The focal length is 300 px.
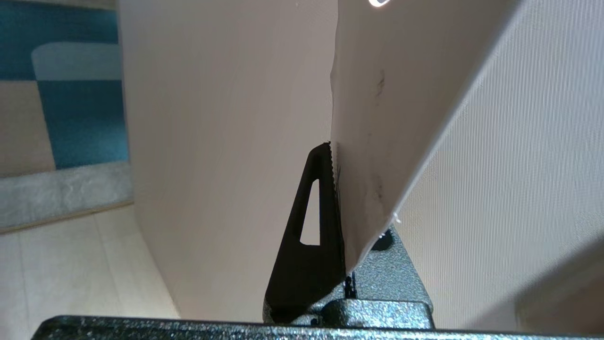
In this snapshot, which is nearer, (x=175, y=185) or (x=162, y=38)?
(x=162, y=38)

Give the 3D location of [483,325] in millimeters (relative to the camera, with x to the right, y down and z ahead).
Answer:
(117, 102, 197)

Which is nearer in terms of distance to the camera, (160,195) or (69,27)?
(160,195)

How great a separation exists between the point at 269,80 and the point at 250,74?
0.114ft

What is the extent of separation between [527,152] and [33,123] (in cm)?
162.7

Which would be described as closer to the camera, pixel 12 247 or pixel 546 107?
pixel 546 107

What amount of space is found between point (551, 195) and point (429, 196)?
68 mm

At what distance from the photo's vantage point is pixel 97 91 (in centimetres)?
145.6

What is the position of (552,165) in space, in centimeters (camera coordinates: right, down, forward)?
(12.7, -0.2, 15.4)

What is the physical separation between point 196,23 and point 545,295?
46.3 cm

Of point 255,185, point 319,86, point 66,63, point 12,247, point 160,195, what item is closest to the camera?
point 319,86

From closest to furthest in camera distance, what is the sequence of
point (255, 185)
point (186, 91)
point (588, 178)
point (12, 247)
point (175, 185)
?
point (588, 178)
point (255, 185)
point (186, 91)
point (175, 185)
point (12, 247)

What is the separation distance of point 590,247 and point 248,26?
1.075 feet

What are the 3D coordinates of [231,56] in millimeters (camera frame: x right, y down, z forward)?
(-87, -135, 364)

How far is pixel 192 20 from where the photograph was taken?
0.420 metres

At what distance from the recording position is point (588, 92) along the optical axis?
139 millimetres

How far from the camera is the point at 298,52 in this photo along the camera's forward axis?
276 millimetres

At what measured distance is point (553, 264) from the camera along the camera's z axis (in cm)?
16.3

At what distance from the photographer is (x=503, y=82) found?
162 millimetres

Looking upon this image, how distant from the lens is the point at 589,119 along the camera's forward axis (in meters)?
0.140

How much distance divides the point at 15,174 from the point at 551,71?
144.4cm

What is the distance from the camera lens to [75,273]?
87.4 centimetres

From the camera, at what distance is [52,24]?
172.4 cm
